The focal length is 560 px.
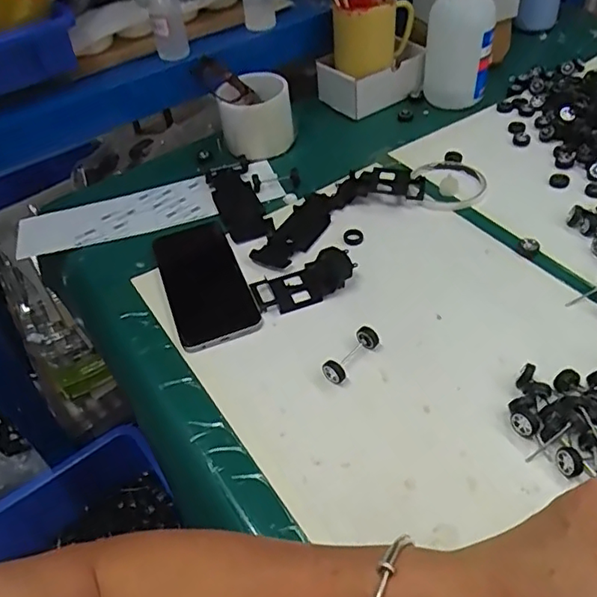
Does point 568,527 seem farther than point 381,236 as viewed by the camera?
No

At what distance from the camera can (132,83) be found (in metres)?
0.65

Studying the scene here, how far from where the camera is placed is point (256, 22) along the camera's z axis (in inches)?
27.38

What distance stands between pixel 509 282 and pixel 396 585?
32.0 centimetres

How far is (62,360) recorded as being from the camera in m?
0.84

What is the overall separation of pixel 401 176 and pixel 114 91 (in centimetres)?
34.5

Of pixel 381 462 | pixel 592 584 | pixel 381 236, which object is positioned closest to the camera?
pixel 592 584

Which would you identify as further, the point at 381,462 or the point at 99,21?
the point at 99,21

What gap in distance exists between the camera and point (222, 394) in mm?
449

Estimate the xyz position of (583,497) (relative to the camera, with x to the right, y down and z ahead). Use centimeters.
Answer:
(12.7, 8.9, 25.1)

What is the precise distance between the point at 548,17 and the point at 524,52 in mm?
59

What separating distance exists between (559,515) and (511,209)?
39.6cm

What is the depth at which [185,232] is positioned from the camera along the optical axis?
23.95 inches

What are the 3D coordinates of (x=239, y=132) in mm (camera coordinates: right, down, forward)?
(-68, -191, 648)

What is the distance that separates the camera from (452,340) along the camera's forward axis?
0.48 m

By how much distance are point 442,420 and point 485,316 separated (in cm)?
11.6

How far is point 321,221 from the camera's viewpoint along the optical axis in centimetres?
58.6

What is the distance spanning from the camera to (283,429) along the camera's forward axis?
425 mm

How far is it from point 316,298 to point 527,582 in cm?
31.5

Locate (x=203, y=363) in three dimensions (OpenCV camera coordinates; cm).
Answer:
(-8.0, 5.5, 47.6)

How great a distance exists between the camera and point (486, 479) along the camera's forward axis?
38.8cm

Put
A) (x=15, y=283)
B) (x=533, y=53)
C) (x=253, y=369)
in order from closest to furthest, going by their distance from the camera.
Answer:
(x=253, y=369)
(x=533, y=53)
(x=15, y=283)

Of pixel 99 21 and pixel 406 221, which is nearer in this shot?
pixel 406 221
